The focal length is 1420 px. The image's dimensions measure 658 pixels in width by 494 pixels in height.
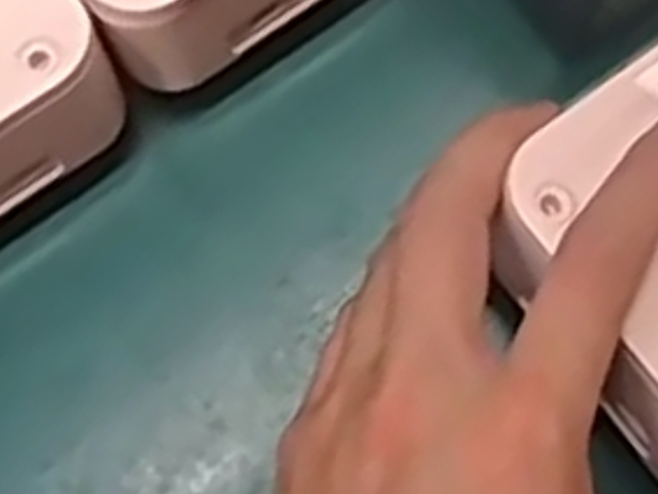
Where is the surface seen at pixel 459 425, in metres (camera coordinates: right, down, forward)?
(0.026, 0.036, 0.286)

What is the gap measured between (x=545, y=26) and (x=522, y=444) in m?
0.143

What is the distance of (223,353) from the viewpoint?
1.223ft

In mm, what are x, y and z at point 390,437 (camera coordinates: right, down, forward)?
(13, 39, 294)

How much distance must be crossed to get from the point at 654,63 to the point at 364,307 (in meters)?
0.089

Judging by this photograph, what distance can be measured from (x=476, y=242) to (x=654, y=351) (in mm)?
46

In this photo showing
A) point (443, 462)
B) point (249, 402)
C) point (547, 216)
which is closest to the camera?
point (443, 462)

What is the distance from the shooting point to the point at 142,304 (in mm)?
374

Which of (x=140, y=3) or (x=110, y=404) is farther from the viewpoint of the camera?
(x=110, y=404)

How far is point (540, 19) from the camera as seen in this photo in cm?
38.2

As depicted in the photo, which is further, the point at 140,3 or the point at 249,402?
the point at 249,402

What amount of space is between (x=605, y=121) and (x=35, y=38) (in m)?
0.132

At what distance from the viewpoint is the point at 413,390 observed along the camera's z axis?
0.968ft

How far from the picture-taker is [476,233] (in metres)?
0.314

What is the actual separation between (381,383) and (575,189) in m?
0.063

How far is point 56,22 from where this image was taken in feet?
1.076

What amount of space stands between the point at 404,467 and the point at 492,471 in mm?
19

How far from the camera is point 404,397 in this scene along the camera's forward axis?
29.5 cm

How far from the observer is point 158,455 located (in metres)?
0.368

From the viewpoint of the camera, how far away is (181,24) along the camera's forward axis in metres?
0.336

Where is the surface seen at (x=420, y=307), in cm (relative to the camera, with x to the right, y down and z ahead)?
(2.0, 1.3, 30.7)

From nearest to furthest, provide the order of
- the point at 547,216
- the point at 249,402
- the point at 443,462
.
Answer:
1. the point at 443,462
2. the point at 547,216
3. the point at 249,402
